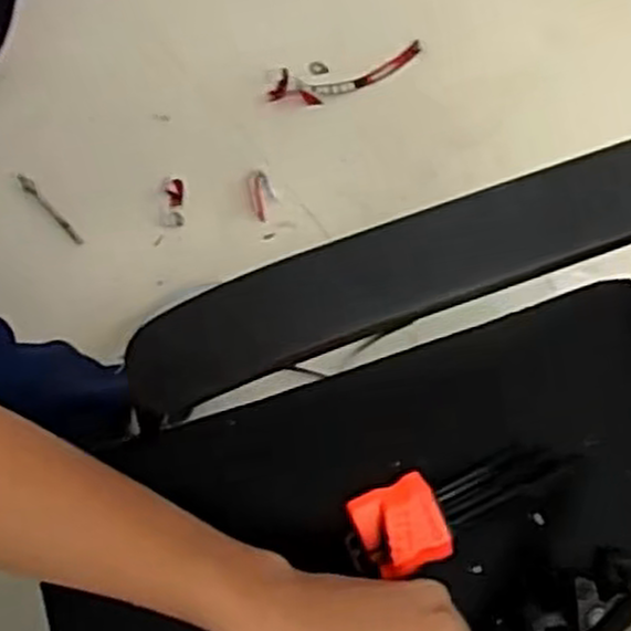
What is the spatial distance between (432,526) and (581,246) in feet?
0.734

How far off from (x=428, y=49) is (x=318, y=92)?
14.9cm

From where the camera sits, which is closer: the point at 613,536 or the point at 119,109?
the point at 613,536

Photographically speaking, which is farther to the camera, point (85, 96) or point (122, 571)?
point (85, 96)

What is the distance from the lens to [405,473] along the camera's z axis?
0.554m

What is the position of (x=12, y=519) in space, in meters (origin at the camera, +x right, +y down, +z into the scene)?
(-0.148, 0.100, 0.439)

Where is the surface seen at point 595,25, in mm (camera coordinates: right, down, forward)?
(347, -359, 1078)

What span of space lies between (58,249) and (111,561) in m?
0.679

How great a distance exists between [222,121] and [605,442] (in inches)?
27.22

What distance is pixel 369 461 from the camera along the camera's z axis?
1.841 ft

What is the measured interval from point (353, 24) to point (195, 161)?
271 mm

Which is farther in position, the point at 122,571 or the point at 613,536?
the point at 613,536

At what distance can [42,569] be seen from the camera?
443mm

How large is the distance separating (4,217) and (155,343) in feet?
2.380

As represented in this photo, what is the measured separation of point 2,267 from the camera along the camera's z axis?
1060 millimetres

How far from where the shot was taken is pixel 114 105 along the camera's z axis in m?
1.092

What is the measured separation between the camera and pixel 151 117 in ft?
3.594

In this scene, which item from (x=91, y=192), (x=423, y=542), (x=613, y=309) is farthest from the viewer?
(x=91, y=192)

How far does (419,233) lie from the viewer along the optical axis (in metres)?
0.390

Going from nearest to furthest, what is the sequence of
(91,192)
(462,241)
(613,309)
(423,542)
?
1. (462,241)
2. (423,542)
3. (613,309)
4. (91,192)

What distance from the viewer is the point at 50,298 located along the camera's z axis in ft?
3.505

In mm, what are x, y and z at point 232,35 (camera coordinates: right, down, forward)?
(-106, -356, 1118)

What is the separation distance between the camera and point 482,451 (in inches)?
21.85
